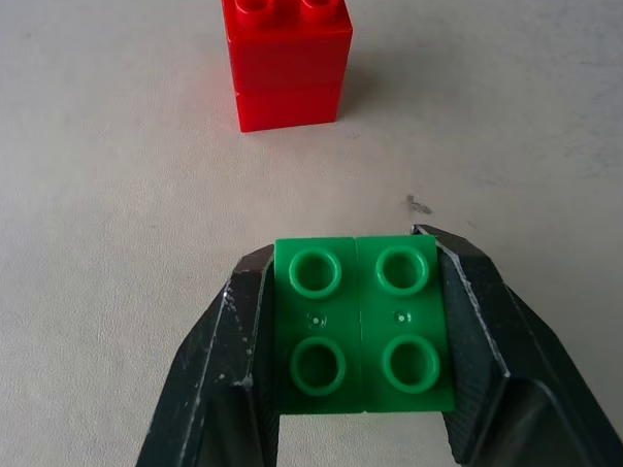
Input: Can you see whether point column 281, row 390 or point column 67, row 393 is farther from the camera? Answer in a sentence.
Output: Point column 67, row 393 is deeper.
Input: distance camera point column 107, row 334
No need to be exact. Answer in a sentence.
Output: Its depth is about 11cm.
Input: What's farther from the viewpoint: point column 588, row 157 or the green cube seen at column 366, row 327? Answer in a sentence.
Output: Point column 588, row 157 sits farther back.
Input: Distance from the green cube seen at column 366, row 327 to point column 107, row 334? No need to be exact. Tell me briefly.
Output: Roughly 7cm.
Input: Work out how far point column 158, row 52 is from point column 435, row 86. No need to be exact. Tell me briefly.
Output: Around 10cm.
Input: What is the depth value of point column 478, row 254? No need to be exact. Tell me briefly.
Output: Roughly 8cm from the viewpoint.
Input: Find the depth of point column 435, row 86. No need to be exact. Tell me briefly.
Output: About 14cm.
Input: Are the camera and point column 158, row 52 separated by more than 24cm? Yes or no?
Output: no
